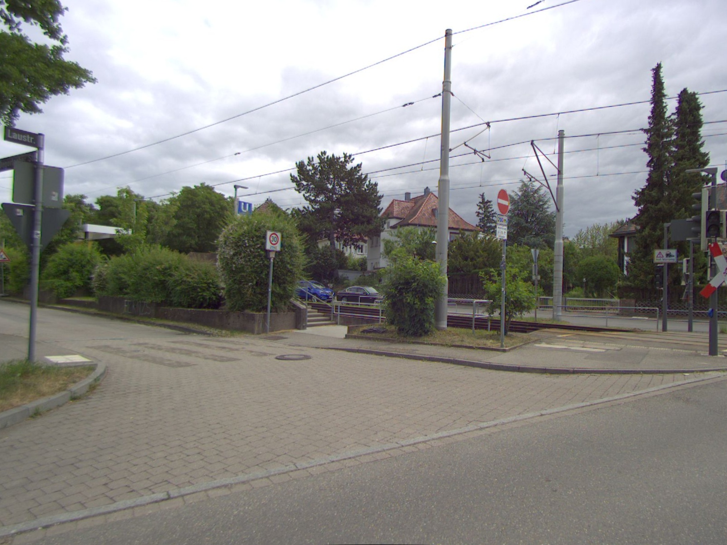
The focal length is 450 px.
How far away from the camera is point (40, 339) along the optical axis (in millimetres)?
10807

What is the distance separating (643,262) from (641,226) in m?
2.31

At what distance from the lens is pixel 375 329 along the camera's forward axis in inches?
510

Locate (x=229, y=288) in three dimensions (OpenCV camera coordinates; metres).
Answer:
(-4.46, 0.52, 15.06)

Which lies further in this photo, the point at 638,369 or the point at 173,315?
the point at 173,315

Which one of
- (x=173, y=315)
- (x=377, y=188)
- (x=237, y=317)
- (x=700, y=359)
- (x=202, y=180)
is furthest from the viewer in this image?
(x=202, y=180)

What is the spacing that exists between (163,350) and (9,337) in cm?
379

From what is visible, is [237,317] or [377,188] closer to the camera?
[237,317]

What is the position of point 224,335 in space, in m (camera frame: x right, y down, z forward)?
(-4.00, 1.76, 13.03)

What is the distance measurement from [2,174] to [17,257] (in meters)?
26.2

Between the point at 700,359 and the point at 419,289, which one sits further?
the point at 419,289

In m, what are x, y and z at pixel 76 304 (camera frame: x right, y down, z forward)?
(-13.45, 1.45, 21.49)

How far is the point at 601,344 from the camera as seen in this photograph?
10.7 meters

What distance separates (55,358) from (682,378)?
11.1 meters

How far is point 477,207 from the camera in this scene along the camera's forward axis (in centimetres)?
5742

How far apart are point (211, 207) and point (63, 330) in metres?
64.0

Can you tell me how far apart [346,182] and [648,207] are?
99.2 feet

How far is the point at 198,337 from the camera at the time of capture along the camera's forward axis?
12.5 metres

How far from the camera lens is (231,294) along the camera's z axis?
49.4 feet

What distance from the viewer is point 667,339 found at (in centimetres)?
1177

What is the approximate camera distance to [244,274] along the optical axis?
48.3ft

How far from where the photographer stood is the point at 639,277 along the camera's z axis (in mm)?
28731

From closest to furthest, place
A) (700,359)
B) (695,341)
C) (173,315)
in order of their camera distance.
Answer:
(700,359) < (695,341) < (173,315)
